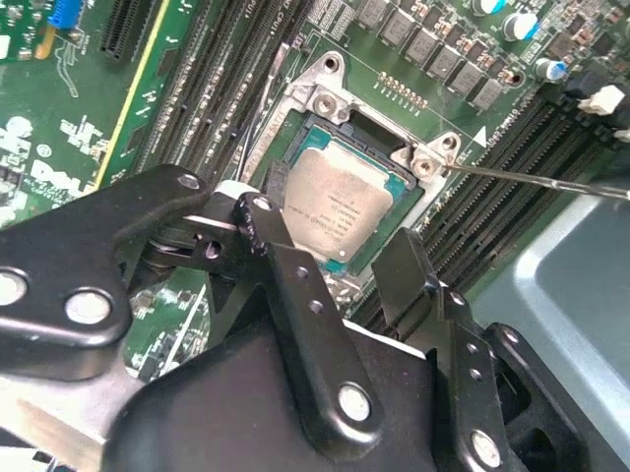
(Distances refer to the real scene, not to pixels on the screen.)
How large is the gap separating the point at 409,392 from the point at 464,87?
0.11 meters

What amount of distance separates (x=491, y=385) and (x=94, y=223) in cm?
8.7

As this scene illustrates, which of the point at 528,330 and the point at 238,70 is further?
the point at 528,330

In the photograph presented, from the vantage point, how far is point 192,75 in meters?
0.14

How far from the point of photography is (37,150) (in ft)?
0.52

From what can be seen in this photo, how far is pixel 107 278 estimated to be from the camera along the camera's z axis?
64 millimetres

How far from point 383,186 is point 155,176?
0.305ft

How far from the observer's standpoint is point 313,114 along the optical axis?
0.15m

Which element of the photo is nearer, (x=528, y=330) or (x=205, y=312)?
(x=528, y=330)

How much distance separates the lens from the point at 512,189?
167mm

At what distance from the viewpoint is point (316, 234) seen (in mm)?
170

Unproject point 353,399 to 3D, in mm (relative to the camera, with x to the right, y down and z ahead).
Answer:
(6, 26, 61)

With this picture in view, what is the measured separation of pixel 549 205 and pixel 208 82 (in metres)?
0.15

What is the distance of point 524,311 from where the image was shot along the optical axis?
0.17 meters

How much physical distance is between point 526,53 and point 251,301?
134 millimetres

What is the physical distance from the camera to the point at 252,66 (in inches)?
5.56

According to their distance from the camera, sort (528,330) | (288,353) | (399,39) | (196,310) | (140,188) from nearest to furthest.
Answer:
1. (288,353)
2. (140,188)
3. (399,39)
4. (528,330)
5. (196,310)

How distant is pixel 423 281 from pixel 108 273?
3.50 inches

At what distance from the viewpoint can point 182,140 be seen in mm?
153

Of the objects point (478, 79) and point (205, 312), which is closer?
point (478, 79)

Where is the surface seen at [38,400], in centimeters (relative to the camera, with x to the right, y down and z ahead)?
(-3.8, 2.3, 5.3)

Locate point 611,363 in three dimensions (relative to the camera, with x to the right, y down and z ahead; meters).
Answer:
(0.100, 0.044, 0.130)

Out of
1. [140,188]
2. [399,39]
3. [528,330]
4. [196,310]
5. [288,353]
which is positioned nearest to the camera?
[288,353]
